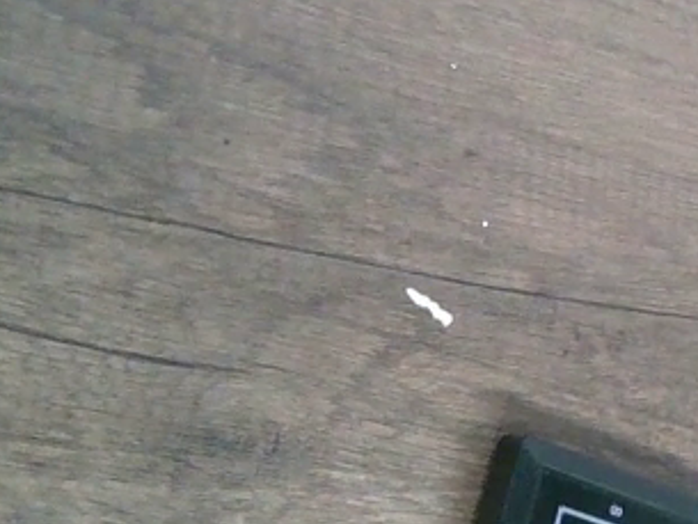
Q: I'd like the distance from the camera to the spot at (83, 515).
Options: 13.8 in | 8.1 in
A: 8.1 in
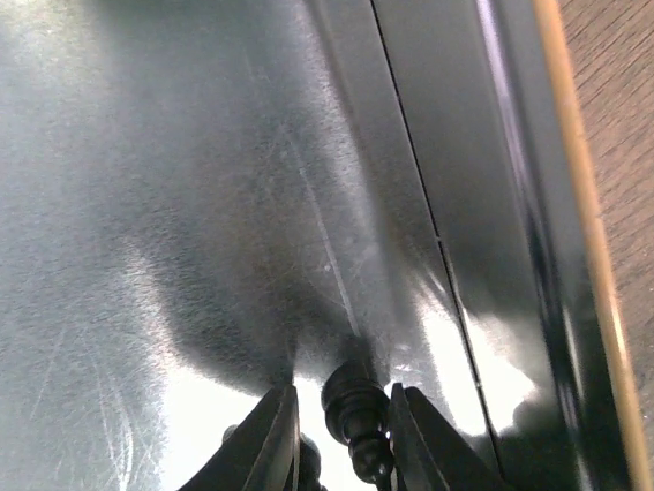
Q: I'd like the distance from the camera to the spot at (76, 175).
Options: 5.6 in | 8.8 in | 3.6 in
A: 3.6 in
